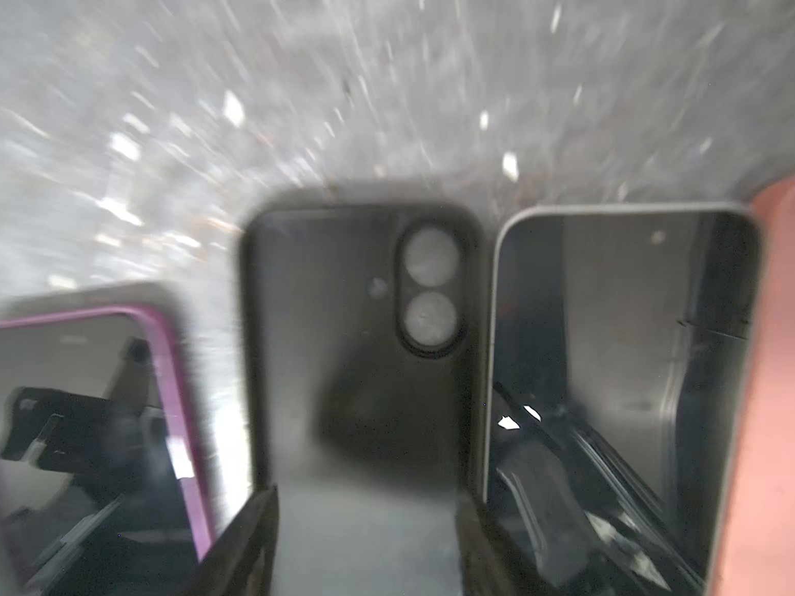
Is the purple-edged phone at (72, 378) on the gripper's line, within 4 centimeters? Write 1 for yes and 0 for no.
0
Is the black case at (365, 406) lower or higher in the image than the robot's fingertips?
higher
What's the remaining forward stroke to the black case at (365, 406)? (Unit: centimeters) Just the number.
2.6
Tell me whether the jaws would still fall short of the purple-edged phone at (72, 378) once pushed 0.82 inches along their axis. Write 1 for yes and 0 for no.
1
